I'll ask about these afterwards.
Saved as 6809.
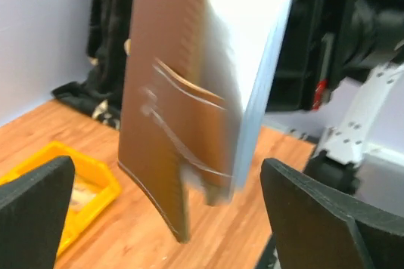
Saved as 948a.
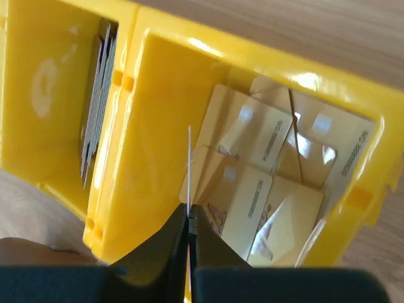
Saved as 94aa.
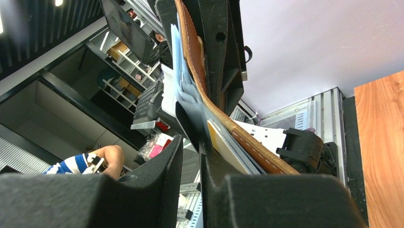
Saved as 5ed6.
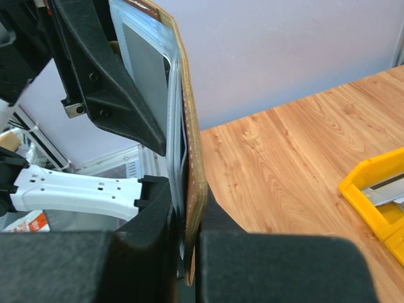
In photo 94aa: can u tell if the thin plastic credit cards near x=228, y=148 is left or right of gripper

right

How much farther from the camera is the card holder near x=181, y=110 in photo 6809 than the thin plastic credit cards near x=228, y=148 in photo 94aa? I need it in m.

0.023 meters

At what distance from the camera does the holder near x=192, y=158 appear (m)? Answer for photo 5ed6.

approximately 0.085 meters

